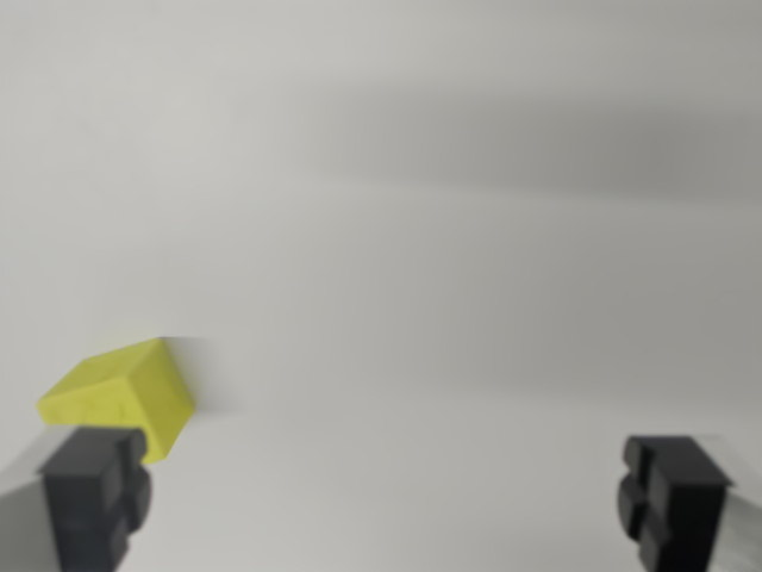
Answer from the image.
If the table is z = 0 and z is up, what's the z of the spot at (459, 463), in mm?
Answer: 0
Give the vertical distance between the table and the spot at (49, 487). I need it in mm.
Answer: 266
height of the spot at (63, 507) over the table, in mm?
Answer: 266
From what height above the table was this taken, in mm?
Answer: 344
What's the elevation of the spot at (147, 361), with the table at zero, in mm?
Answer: 26
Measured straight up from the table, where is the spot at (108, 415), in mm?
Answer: 51
